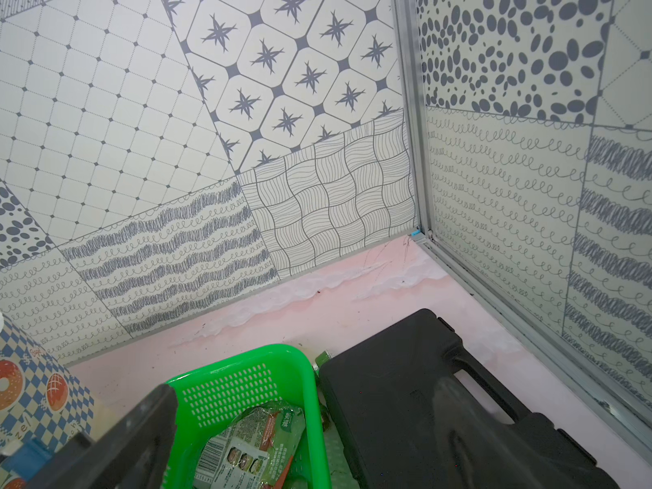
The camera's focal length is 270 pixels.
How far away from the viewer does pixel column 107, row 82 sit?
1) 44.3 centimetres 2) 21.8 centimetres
1)
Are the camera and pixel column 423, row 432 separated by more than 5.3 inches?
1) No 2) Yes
2)
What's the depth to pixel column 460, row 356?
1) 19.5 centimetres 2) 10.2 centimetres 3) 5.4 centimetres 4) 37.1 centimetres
4)
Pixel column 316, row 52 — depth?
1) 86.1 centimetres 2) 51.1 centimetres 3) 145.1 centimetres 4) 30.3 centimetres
2)
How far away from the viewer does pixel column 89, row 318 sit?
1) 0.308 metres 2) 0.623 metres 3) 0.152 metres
2)
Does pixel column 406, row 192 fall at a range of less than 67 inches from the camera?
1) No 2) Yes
2)
